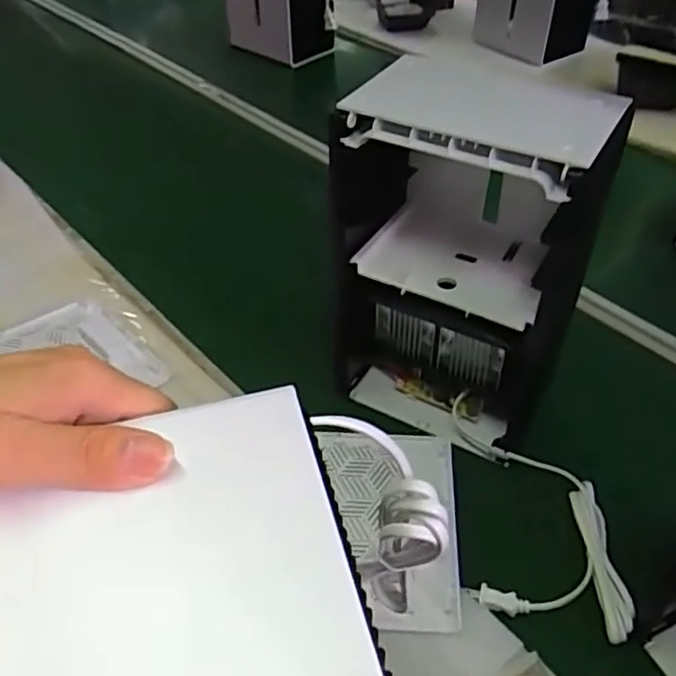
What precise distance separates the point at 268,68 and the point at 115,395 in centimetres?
145.9

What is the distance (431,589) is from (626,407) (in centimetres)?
37.8

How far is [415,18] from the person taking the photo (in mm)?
1599

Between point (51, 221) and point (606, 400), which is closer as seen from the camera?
point (606, 400)

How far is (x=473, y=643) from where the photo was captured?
0.54 m

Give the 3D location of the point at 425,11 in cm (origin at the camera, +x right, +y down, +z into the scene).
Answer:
(20.8, -77.9, 157.1)

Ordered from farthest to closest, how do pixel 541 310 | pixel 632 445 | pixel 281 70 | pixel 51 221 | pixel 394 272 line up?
pixel 281 70 → pixel 51 221 → pixel 632 445 → pixel 394 272 → pixel 541 310

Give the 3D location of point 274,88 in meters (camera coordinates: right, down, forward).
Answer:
(-0.155, -0.611, 1.608)

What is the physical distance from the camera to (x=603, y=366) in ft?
2.64

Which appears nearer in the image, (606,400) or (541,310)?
(541,310)

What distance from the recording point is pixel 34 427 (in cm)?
24.2

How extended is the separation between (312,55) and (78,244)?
87.3cm

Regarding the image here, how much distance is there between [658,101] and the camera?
1236mm

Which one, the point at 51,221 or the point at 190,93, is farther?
the point at 190,93

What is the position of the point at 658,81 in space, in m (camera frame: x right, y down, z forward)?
(0.607, -0.486, 1.247)

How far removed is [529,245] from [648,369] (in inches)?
11.16

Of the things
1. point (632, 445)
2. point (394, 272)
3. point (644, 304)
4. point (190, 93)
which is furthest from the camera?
point (190, 93)

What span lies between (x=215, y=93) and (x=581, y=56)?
775 mm

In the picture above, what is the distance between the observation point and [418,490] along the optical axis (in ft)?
1.07

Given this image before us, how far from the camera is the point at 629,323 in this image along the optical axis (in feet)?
2.73

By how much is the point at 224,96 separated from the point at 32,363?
1.22m

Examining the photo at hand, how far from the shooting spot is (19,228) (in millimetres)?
1016

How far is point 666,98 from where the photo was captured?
1.23 metres
